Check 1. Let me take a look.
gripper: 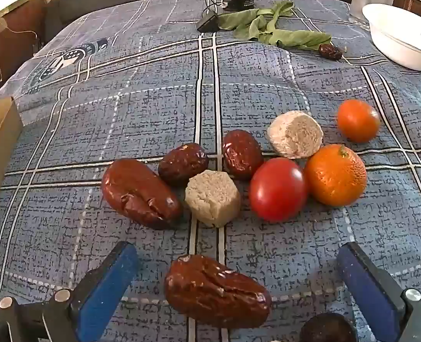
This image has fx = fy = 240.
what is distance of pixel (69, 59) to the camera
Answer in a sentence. Pixel (69, 59) has a depth from the camera of 11.8 in.
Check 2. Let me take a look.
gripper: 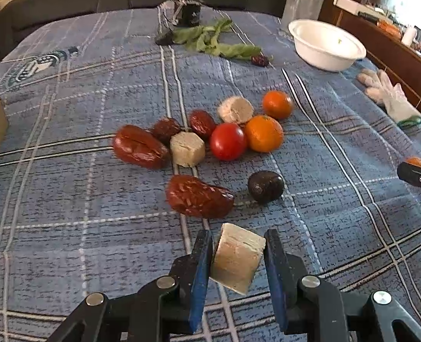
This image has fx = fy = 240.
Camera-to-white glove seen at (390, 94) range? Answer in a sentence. The white glove seen at (390, 94) has a depth from the camera of 11.4 in.
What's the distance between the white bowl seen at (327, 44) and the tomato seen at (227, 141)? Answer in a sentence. The distance separating the white bowl seen at (327, 44) and the tomato seen at (227, 141) is roughly 14.7 in.
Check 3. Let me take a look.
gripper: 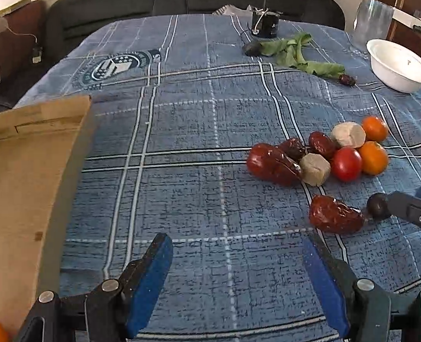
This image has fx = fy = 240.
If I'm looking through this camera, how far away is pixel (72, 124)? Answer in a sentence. Judging by eye, pixel (72, 124) is 9.2 in from the camera.
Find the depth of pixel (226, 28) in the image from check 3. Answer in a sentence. The camera depth at pixel (226, 28) in the image from check 3 is 18.5 in.
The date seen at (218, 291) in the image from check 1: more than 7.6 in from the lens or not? No.
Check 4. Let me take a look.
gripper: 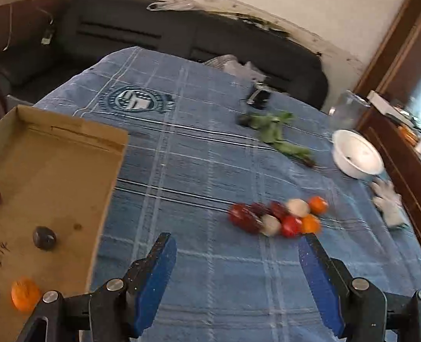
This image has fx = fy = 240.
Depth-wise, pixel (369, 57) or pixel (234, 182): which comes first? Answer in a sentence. Between pixel (369, 57) and pixel (234, 182), the lens is nearest to pixel (234, 182).
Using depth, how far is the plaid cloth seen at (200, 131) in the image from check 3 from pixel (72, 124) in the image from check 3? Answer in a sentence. From the plaid cloth seen at (200, 131) in the image from check 3 to pixel (72, 124) in the image from check 3 it is 5.8 in.
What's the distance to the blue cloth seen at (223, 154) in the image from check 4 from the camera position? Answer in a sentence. The blue cloth seen at (223, 154) in the image from check 4 sits 15.8 in from the camera.
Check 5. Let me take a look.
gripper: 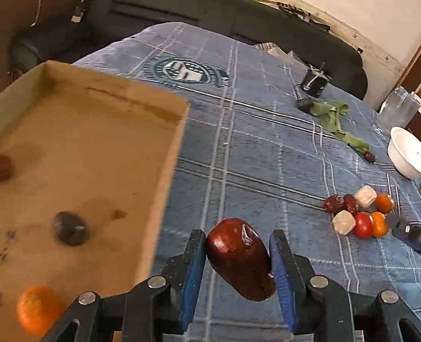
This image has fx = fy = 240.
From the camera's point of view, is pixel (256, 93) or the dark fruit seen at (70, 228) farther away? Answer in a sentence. In terms of distance to the camera, between the dark fruit seen at (70, 228) and pixel (256, 93) the larger belongs to pixel (256, 93).
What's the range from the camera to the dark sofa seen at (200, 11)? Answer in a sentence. In this image, the depth of the dark sofa seen at (200, 11) is roughly 43.6 in.
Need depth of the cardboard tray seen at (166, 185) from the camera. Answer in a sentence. The cardboard tray seen at (166, 185) lies at roughly 6.9 in from the camera.
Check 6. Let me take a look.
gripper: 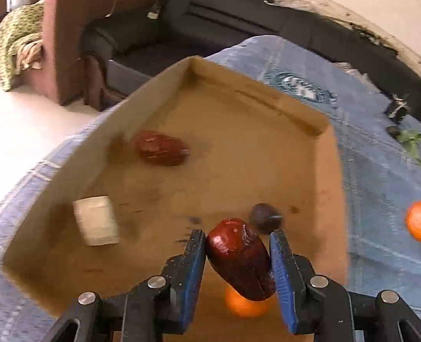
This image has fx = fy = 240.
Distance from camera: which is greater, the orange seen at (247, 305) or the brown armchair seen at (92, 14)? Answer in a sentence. For the orange seen at (247, 305) versus the brown armchair seen at (92, 14), the deeper object is the brown armchair.
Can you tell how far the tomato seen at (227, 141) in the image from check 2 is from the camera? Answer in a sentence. Relative to the camera, the tomato seen at (227, 141) in the image from check 2 sits at a depth of 7.2 in.
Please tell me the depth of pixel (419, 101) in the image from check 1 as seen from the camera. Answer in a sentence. The distance between the lens and pixel (419, 101) in the image from check 1 is 5.9 in.
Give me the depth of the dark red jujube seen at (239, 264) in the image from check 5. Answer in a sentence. The z-distance from the camera to the dark red jujube seen at (239, 264) in the image from check 5 is 4.2 in.
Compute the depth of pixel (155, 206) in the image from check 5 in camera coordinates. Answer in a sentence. The depth of pixel (155, 206) in the image from check 5 is 7.3 in.
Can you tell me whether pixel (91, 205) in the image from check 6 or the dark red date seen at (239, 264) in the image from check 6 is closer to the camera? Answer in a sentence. Of pixel (91, 205) in the image from check 6 and the dark red date seen at (239, 264) in the image from check 6, the one in front from the camera's view is the dark red date seen at (239, 264) in the image from check 6.
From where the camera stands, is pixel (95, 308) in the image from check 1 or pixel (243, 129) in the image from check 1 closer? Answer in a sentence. In the comparison between pixel (95, 308) in the image from check 1 and pixel (243, 129) in the image from check 1, the closer to the camera is pixel (95, 308) in the image from check 1.
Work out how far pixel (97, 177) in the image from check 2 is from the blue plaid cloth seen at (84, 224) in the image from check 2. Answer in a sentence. The 3D distance between pixel (97, 177) in the image from check 2 and the blue plaid cloth seen at (84, 224) in the image from check 2 comes to 1.6 in.
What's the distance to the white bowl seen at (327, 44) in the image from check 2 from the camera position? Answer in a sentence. In camera coordinates, the white bowl seen at (327, 44) in the image from check 2 has a depth of 15.2 in.
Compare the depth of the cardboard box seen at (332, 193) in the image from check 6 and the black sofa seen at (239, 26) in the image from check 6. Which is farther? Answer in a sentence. Between the cardboard box seen at (332, 193) in the image from check 6 and the black sofa seen at (239, 26) in the image from check 6, the greater distance from the camera belongs to the black sofa.
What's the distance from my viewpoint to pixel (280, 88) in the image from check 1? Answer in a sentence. From where the picture was taken, pixel (280, 88) in the image from check 1 is about 7.1 in away.
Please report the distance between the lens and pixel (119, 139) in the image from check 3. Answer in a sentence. The distance between the camera and pixel (119, 139) in the image from check 3 comes out to 9.1 in.
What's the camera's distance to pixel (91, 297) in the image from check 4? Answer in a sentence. Measured from the camera, pixel (91, 297) in the image from check 4 is 2.7 in away.
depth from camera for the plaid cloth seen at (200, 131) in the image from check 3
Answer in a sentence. The distance between the lens and the plaid cloth seen at (200, 131) in the image from check 3 is 9.3 in.
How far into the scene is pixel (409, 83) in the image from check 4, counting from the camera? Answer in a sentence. The z-distance from the camera to pixel (409, 83) in the image from check 4 is 35.8 in.
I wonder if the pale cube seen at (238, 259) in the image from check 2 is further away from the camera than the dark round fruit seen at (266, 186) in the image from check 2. No.
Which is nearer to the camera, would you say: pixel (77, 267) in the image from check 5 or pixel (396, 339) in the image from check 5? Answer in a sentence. Between pixel (77, 267) in the image from check 5 and pixel (396, 339) in the image from check 5, the one more in the foreground is pixel (396, 339) in the image from check 5.
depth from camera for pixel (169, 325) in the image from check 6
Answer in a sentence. From where the picture was taken, pixel (169, 325) in the image from check 6 is about 2.6 in away.
